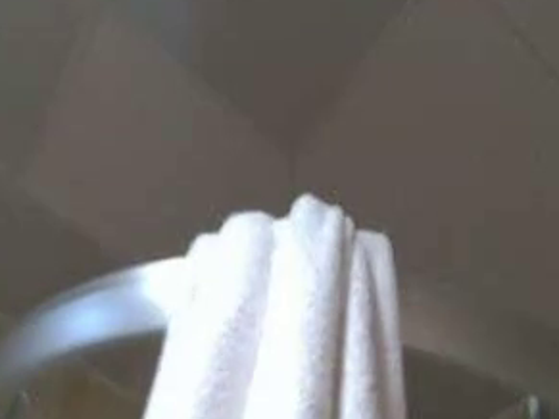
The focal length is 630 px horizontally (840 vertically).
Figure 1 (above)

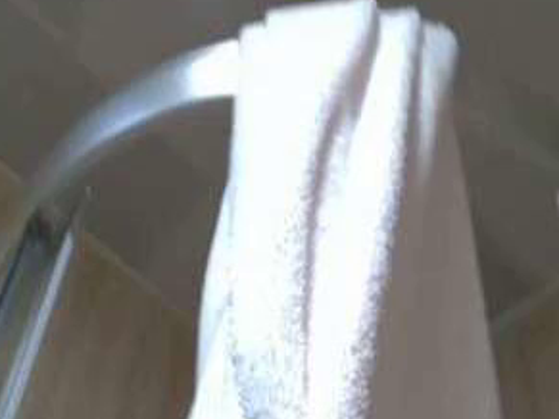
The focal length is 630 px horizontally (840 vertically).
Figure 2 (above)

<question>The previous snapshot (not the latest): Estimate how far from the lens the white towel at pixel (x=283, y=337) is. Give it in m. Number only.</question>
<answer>0.420</answer>
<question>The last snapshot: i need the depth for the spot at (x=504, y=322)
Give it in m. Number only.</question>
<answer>1.263</answer>
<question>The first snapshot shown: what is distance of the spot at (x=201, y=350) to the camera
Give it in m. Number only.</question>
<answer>0.427</answer>
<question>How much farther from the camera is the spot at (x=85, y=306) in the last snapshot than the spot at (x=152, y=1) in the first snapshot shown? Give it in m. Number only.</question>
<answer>0.404</answer>
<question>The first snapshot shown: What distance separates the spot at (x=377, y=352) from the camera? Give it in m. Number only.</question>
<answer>0.435</answer>
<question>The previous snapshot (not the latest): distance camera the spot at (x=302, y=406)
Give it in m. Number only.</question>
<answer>0.374</answer>
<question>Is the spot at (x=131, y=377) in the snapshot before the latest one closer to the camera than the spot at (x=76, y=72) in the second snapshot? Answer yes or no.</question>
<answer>No</answer>
